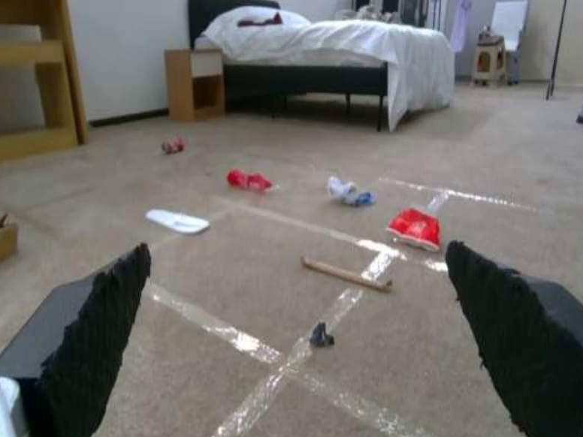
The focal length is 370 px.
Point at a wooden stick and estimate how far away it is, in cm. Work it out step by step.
Position in the image: (348, 275)
Edges: (302, 262), (391, 288)
Span in pixels = √((391 - 302)² + (288 - 262)²) = 93 px
Real span ≈ 24.7 cm
Distance from the camera = focal length · real span / span in pixels = 370 · 24.7 / 93 = 98.3 cm
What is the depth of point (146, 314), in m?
0.856
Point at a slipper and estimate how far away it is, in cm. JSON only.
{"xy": [180, 223], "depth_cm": 127.0}
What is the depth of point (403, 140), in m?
2.362
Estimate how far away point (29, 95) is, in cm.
252.7
